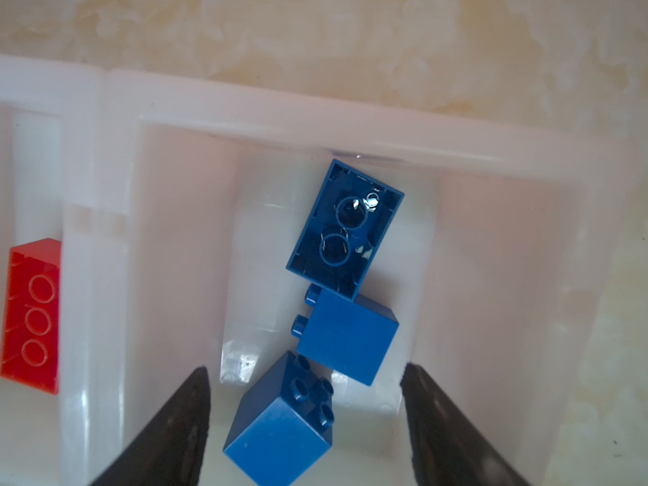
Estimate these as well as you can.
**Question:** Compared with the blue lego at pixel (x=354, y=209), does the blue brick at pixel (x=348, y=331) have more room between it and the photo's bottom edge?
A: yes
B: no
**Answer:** B

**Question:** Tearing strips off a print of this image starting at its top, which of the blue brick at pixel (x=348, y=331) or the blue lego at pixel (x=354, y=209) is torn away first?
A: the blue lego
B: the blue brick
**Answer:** A

